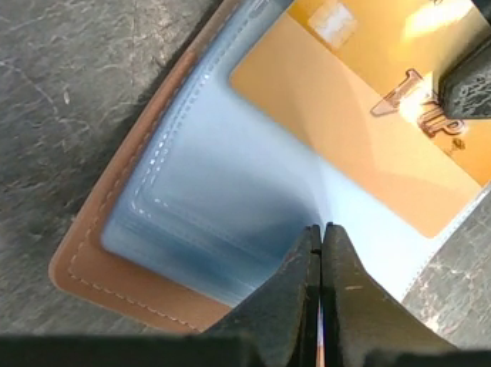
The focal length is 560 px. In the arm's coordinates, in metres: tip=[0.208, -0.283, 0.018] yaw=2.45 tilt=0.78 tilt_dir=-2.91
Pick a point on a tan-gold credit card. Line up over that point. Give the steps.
Tan-gold credit card: at (343, 71)
Going straight down, the gripper lands at: (301, 230)
Error right in the image: about 0.004 m
Error up in the image: about 0.045 m
Image right, in the arm's axes = (cos(yaw), sin(yaw)) = (cos(2.45), sin(2.45)) = (-0.770, 0.638)
Image up, in the arm's axes = (-sin(yaw), cos(yaw)) = (-0.638, -0.770)
Move = error right * image right + error up * image up = 0.004 * (-0.770, 0.638) + 0.045 * (-0.638, -0.770) = (-0.032, -0.032) m
New position = tip + move = (0.208, -0.283) + (-0.032, -0.032) = (0.176, -0.315) m
Length of the move = sqrt((-0.032)^2 + (-0.032)^2) = 0.045 m
Lined up to begin with (within 0.02 m)? 0.045 >= 0.02, so no
